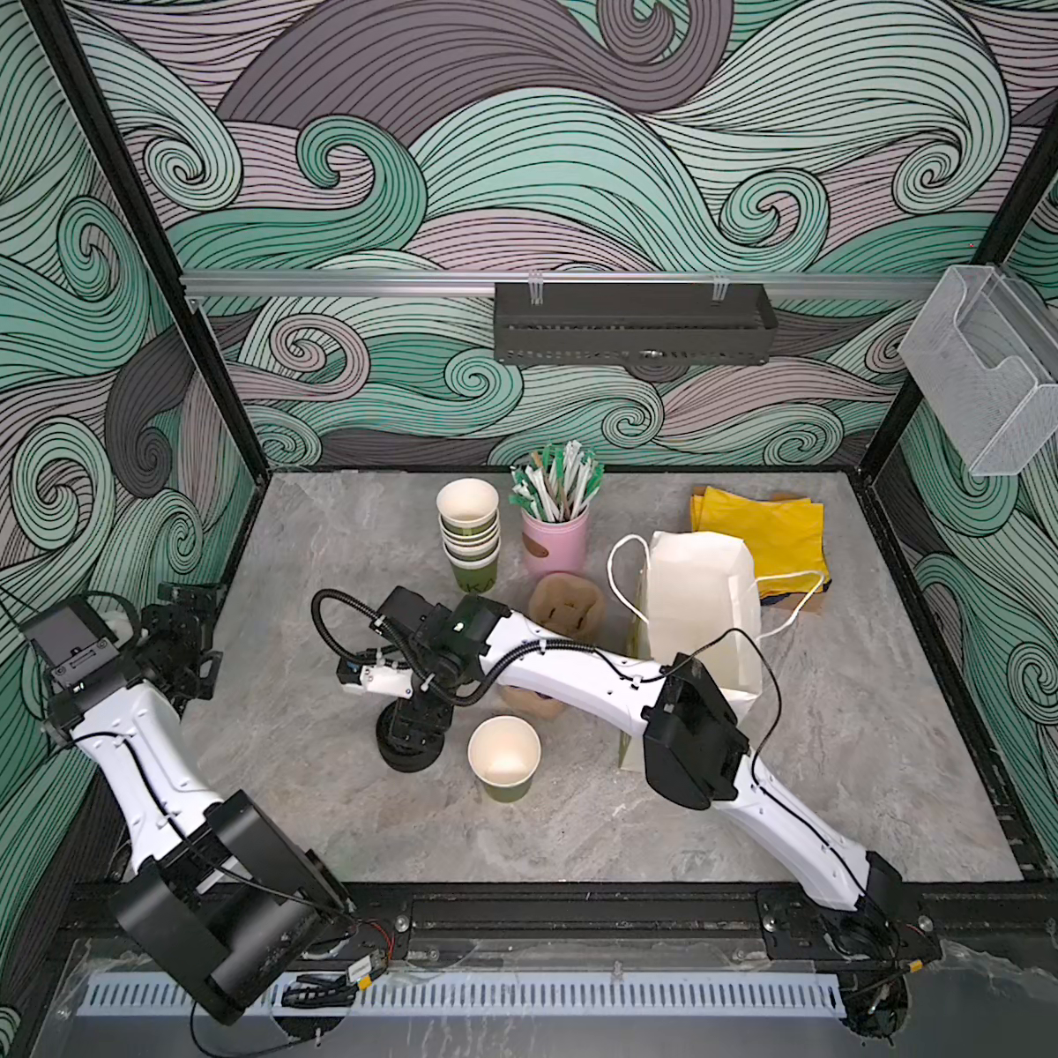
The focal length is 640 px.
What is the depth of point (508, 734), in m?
0.80
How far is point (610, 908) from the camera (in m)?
0.77
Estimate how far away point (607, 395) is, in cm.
115.7
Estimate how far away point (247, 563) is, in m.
1.10
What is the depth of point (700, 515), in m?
1.11
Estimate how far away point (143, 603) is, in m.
0.92
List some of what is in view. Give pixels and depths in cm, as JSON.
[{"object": "black base rail", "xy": [726, 923], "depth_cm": 76.0}, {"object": "white slotted cable duct", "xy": [468, 994], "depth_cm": 71.2}, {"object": "yellow napkin stack", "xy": [787, 540], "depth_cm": 107.7}, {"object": "pink cup holder", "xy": [548, 546], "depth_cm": 99.4}, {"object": "stack of green paper cups", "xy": [468, 510], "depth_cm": 96.5}]
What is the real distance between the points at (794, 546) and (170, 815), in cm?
94.4
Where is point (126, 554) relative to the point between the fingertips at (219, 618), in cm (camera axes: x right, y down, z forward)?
-17.0, -7.6, 8.4
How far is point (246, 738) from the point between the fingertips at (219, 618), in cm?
21.1
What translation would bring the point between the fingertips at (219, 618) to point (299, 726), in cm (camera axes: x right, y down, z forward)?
5.7, 17.1, 11.3
